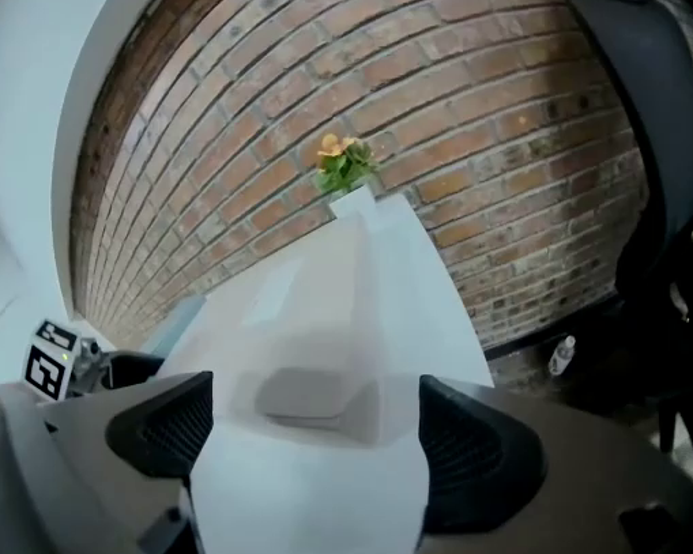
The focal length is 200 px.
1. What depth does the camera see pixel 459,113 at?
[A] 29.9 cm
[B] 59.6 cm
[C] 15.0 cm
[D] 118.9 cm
A
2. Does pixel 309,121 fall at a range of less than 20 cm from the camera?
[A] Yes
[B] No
B
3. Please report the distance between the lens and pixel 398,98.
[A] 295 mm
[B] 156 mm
A
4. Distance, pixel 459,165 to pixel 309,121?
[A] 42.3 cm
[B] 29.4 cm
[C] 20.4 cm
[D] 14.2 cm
B
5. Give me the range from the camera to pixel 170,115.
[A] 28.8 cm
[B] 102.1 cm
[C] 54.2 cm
A
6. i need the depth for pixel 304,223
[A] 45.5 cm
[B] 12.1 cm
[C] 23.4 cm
A
